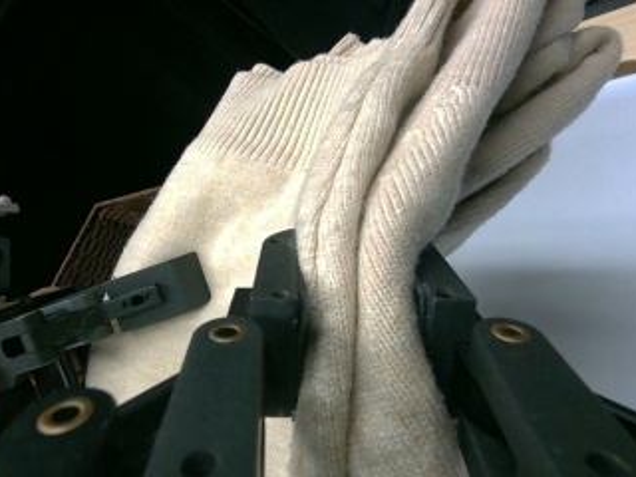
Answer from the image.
deeper object, pixel (255, 317) vs pixel (305, 169):
Pixel (305, 169).
lens-to-pixel (213, 267) distance:
18.3 centimeters.
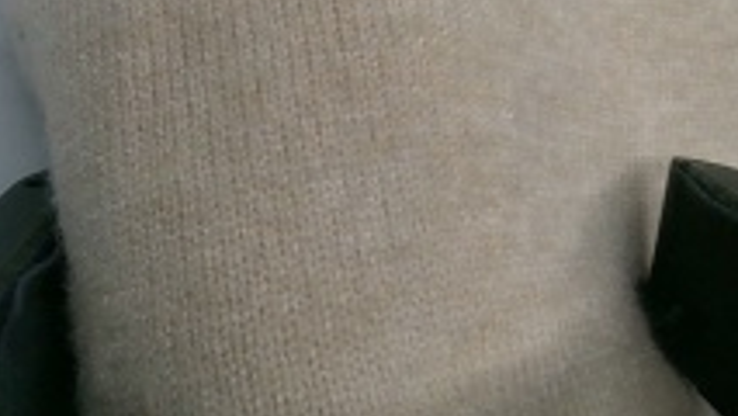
lens-to-pixel (472, 60) distance:
7.4 centimeters.
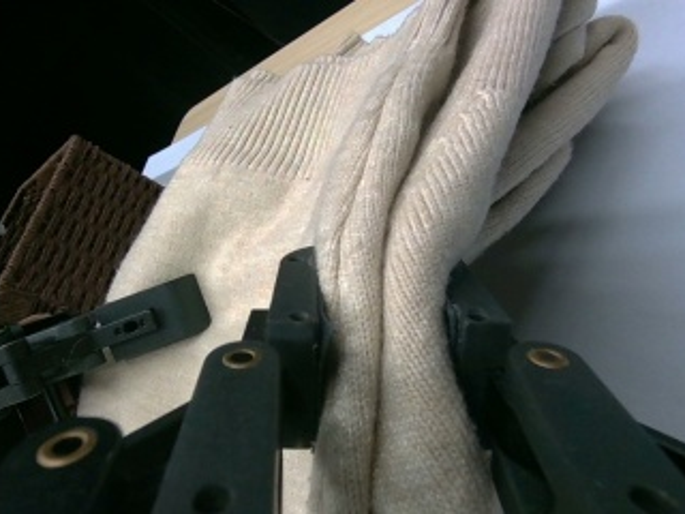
lens-to-pixel (636, 375) distance:
15.1 centimeters.
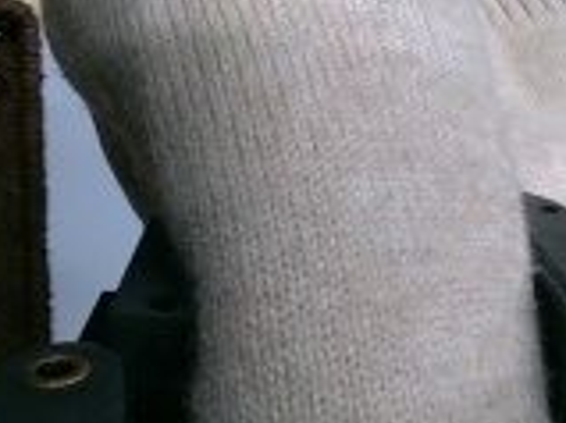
lens-to-pixel (446, 26) distance:
10.1 centimeters.
